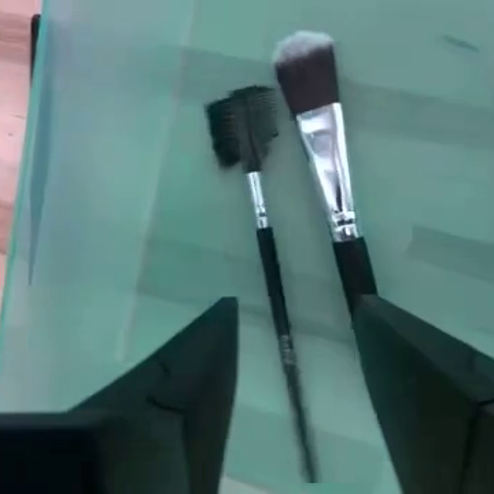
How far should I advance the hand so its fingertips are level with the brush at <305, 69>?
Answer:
Close to 65 millimetres.
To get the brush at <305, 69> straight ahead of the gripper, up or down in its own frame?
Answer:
It's up in the gripper's frame.
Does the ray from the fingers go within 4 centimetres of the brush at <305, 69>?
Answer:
no
